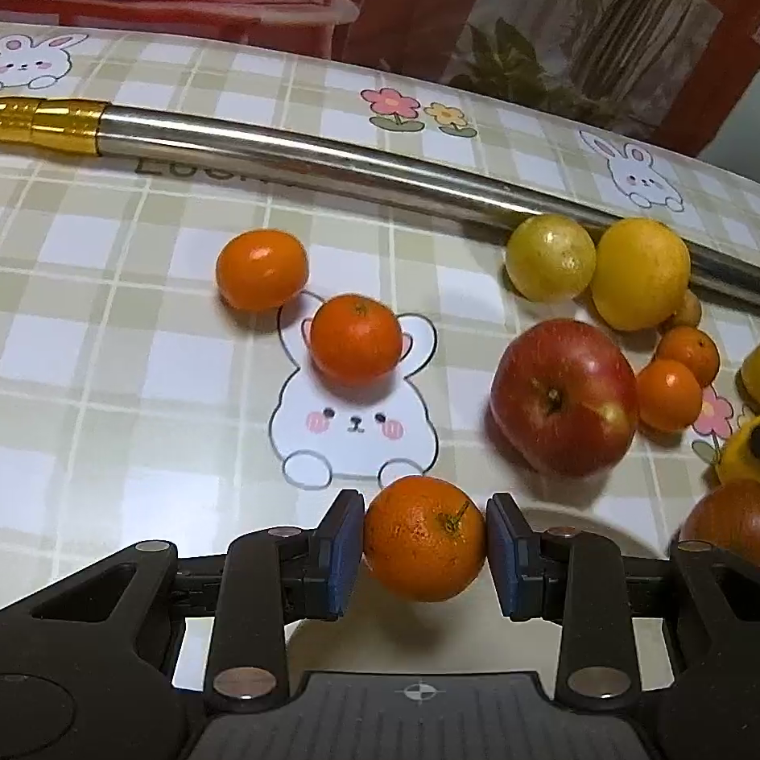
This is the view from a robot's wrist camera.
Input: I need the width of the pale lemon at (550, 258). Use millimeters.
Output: 46 millimeters
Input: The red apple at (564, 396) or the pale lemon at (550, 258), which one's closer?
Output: The red apple
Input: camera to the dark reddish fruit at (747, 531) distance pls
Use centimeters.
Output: 21.2 centimeters
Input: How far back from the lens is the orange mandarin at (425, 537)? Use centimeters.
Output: 13.3 centimeters
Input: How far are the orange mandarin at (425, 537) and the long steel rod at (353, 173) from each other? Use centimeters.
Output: 20.9 centimeters
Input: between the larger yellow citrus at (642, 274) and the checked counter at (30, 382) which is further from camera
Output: The larger yellow citrus
